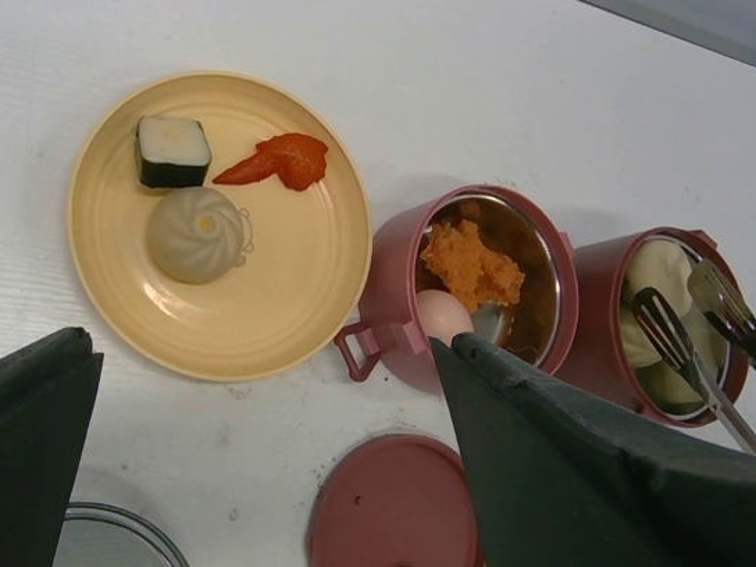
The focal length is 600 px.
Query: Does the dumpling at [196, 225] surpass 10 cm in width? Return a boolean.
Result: False
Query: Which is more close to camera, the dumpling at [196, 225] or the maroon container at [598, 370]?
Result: The dumpling, by the look of it.
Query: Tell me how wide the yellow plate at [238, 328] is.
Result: I'd estimate 19.7 cm.
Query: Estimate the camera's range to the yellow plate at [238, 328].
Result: About 39.4 cm from the camera.
